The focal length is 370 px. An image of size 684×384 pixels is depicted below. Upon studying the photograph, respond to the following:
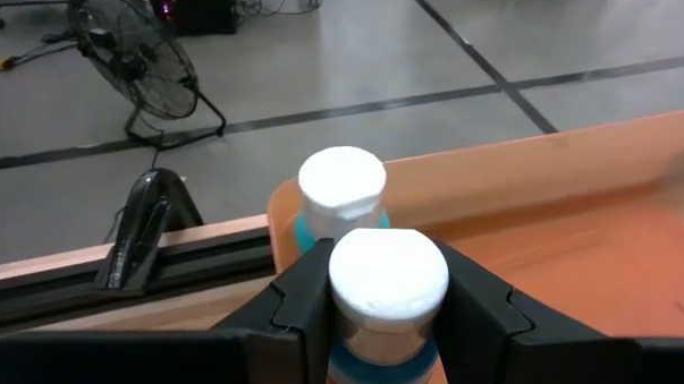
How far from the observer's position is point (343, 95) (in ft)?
6.124

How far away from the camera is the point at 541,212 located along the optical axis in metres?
0.224

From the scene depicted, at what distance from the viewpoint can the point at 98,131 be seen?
5.492 feet

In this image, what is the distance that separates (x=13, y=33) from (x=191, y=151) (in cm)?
183.5

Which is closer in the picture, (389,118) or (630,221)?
(630,221)

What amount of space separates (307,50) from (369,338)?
7.568ft

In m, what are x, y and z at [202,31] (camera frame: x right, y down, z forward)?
(-0.881, -1.019, 2.339)

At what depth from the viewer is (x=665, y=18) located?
2.448m

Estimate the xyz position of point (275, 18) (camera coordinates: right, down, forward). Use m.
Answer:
(-0.452, -1.176, 2.508)

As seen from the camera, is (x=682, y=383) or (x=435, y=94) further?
(x=435, y=94)

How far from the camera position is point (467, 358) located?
7.5 centimetres

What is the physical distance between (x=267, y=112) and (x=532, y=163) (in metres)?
1.679

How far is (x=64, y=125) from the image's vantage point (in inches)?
67.60

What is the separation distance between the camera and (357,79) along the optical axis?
1968 mm

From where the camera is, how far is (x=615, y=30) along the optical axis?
7.747ft

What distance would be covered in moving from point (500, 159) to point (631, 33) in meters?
2.940

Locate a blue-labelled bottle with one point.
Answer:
(389, 280)

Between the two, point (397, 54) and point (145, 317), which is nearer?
point (145, 317)
